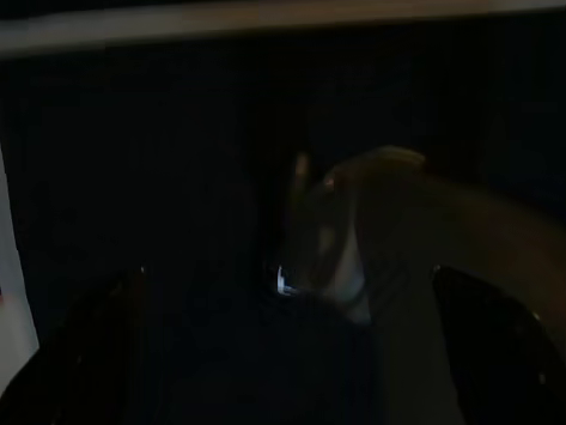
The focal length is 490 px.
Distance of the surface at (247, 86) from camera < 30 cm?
No
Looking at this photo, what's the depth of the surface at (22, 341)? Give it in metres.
Roughly 0.610 m from the viewpoint.
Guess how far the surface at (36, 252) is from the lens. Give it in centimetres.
58.8 cm.
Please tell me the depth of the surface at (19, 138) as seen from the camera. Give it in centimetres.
Depth: 55.6 cm.
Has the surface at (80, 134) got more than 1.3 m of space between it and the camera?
No
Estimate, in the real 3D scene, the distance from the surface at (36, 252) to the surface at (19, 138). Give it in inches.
Looks like 5.5 in.
